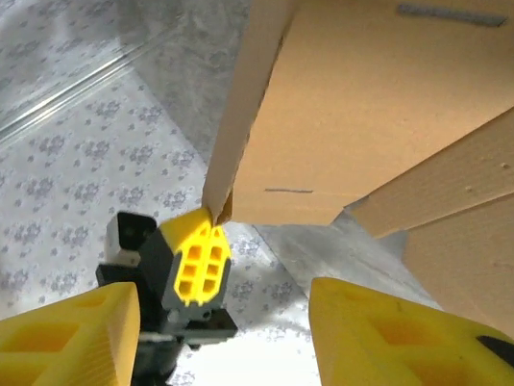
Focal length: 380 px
Input: how far in front of the tool tip is the cardboard at 467,256, along the approach
Write numbers in words.
Output: One hundred thirty-three millimetres
Input: What left-right shift would put the TCP in line with the cardboard at 467,256? Write numbers in words.
Output: Right: one hundred seventy millimetres
